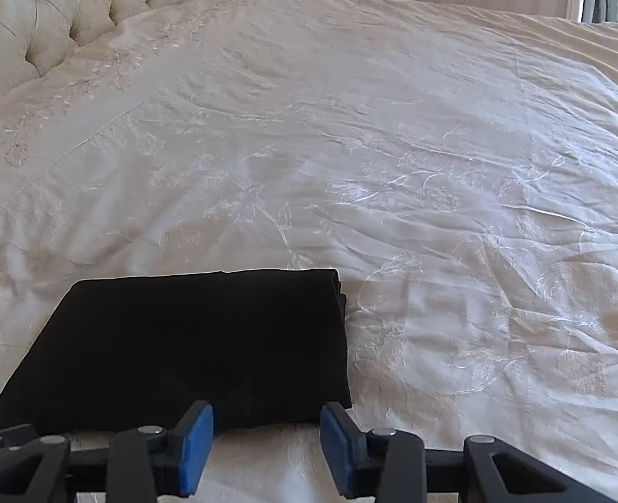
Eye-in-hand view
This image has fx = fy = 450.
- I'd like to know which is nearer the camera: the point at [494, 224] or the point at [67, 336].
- the point at [67, 336]
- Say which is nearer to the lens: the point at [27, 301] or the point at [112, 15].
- the point at [27, 301]
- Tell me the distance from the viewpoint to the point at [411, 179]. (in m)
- 0.547 m
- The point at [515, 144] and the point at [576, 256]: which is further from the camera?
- the point at [515, 144]
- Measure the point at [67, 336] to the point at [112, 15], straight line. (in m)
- 1.032 m
